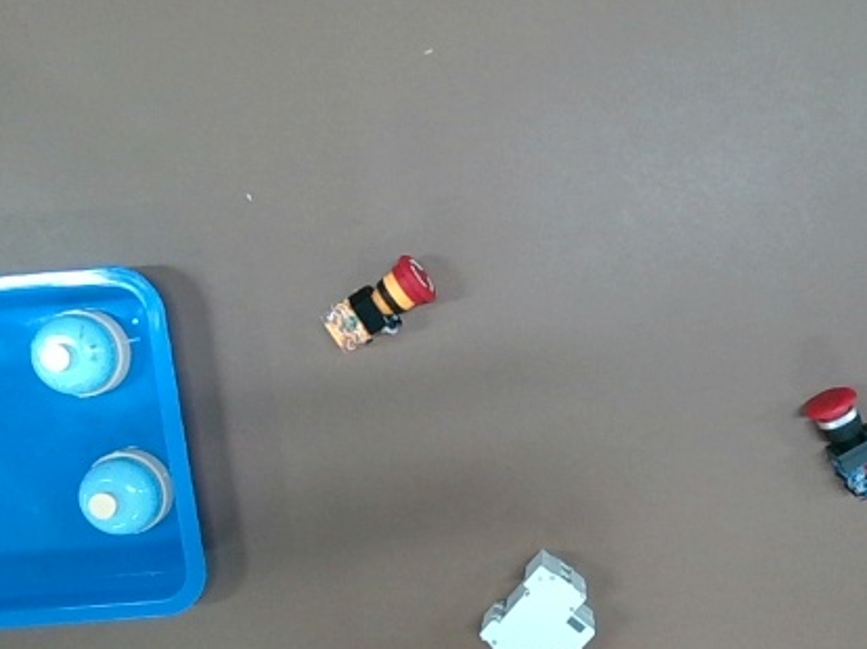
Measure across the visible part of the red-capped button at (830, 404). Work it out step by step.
Real size: about 3.5 cm
Opposite edges: (810, 415), (854, 393)
Size in the image = sqrt((854 - 810)^2 + (415 - 393)^2) = 49 px
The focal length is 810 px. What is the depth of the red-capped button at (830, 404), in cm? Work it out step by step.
Depth = focal length * real size / size in the image = 810 * 3.5 / 49 = 57.9 cm
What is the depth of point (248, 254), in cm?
59.5
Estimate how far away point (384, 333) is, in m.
0.586
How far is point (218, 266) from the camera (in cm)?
59.8
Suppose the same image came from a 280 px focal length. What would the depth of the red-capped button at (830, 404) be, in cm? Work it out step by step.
Depth = focal length * real size / size in the image = 280 * 3.5 / 49 = 20.0 cm
